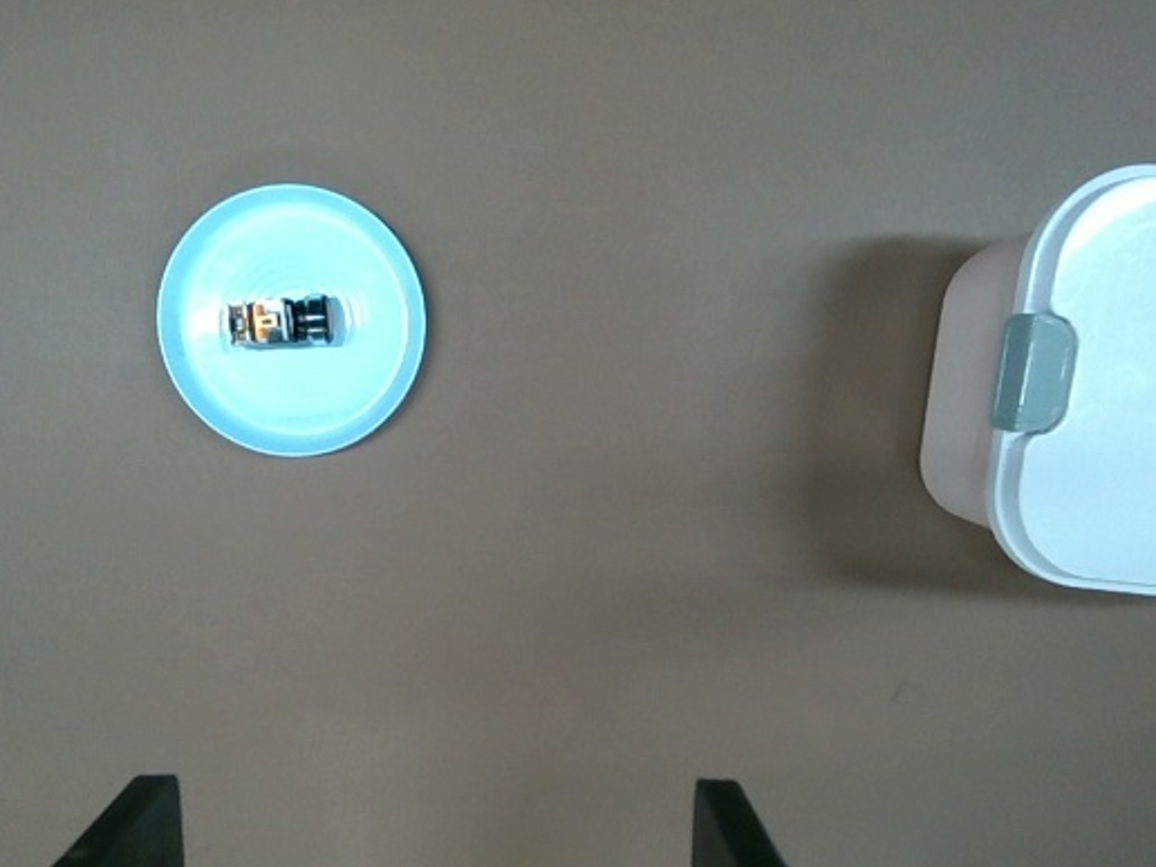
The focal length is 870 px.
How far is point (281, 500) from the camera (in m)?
0.63
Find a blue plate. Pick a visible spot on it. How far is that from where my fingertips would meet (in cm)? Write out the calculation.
Where the fingertips would meet: at (438, 826), depth ≈ 16.4 cm
Blue plate: at (274, 240), depth ≈ 60.1 cm
Forward = object depth − fingertip depth = 60.1 − 16.4 = 43.7 cm
Right of the fingertips ≈ -14.1 cm
Down from the fingertips ≈ -24.1 cm
Total distance = √(forward² + right² + down²) = √(43.7² + (-14.1)² + (-24.1)²) = 51.9 cm
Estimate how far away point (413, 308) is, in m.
0.60
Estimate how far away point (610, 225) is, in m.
0.61
